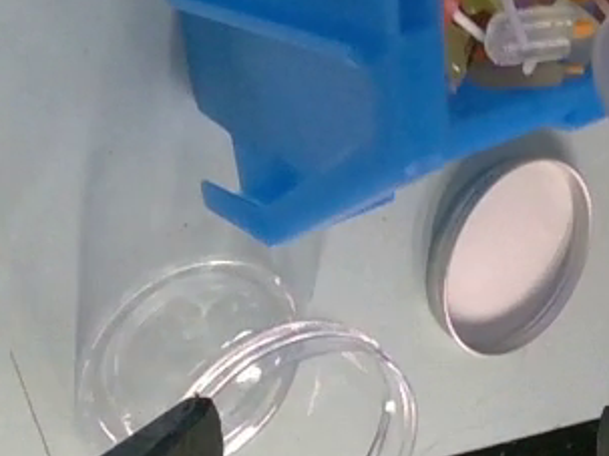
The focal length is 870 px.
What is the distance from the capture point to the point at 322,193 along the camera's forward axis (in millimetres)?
186

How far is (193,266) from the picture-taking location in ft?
0.899

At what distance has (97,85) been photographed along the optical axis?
0.788 feet

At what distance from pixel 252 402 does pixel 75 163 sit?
10.7 centimetres

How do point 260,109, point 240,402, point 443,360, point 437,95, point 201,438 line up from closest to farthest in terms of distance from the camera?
point 201,438
point 437,95
point 260,109
point 240,402
point 443,360

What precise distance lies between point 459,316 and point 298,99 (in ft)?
0.599

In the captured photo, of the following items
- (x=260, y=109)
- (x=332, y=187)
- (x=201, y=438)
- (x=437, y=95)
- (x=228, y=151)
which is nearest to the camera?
(x=201, y=438)

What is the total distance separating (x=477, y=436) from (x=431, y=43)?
27.4 centimetres

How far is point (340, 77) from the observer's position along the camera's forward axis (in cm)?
16.7

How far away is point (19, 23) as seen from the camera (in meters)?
0.225

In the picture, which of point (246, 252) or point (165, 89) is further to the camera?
point (246, 252)

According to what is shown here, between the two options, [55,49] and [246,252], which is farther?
[246,252]

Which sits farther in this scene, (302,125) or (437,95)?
(302,125)

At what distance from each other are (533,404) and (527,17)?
218 mm

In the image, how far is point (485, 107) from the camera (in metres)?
0.249

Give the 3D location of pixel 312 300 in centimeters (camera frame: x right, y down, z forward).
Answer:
(0.4, 2.6, 30.4)

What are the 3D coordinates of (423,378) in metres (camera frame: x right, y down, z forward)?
(0.049, 0.062, 0.351)

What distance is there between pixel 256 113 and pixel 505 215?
159mm

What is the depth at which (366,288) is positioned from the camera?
317 mm

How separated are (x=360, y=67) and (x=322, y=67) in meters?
0.018

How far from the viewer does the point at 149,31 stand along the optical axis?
9.58 inches

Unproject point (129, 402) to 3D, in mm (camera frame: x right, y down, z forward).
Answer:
(-54, 55, 276)

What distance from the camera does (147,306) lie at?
0.269 m
